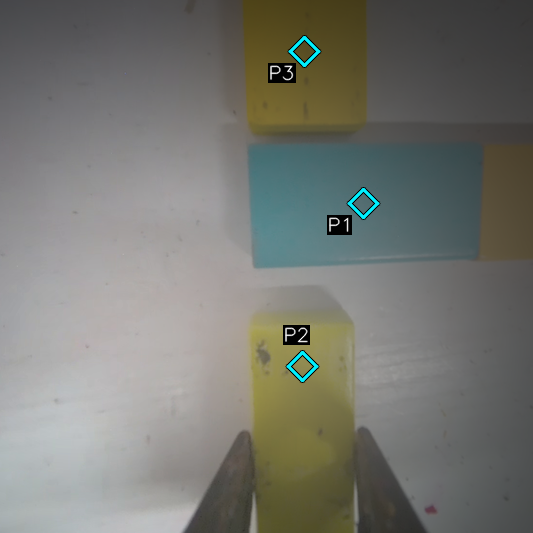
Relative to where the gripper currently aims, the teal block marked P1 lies 16 millimeters right and 63 millimeters up.
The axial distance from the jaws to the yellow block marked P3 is 27 millimeters.
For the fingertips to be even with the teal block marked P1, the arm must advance 17 millimeters.
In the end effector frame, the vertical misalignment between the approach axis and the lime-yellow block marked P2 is 28 millimeters up.
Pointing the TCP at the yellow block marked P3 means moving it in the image up.
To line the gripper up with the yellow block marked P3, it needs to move 1 millimeter right.
